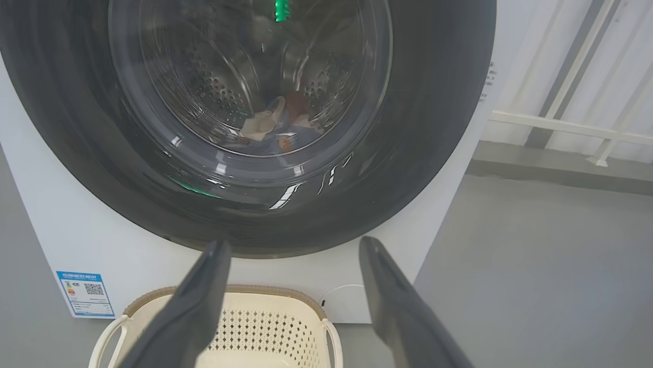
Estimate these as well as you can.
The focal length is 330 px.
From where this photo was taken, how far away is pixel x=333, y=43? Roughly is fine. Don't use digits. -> thirty-four centimetres
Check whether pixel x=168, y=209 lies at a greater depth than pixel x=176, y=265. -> no
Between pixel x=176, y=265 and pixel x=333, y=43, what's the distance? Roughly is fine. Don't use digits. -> thirty-six centimetres
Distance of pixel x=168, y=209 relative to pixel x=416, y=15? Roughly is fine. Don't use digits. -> thirty-two centimetres
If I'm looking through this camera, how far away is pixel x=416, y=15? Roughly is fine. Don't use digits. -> twenty-nine centimetres
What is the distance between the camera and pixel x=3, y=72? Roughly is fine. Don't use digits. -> twenty-eight centimetres
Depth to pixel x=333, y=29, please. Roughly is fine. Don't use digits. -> thirty-four centimetres
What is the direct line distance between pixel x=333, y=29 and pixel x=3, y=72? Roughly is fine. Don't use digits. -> thirty-two centimetres
